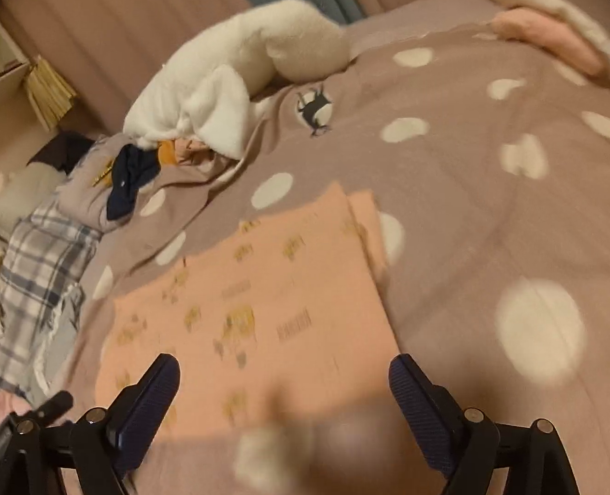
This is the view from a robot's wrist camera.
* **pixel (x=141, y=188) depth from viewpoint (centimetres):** 56
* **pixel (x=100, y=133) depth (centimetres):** 120
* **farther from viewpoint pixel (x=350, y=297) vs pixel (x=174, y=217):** pixel (x=174, y=217)
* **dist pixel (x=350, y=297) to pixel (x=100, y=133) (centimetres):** 169
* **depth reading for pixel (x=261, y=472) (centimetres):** 14
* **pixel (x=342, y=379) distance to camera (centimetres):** 17
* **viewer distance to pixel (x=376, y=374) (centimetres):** 16
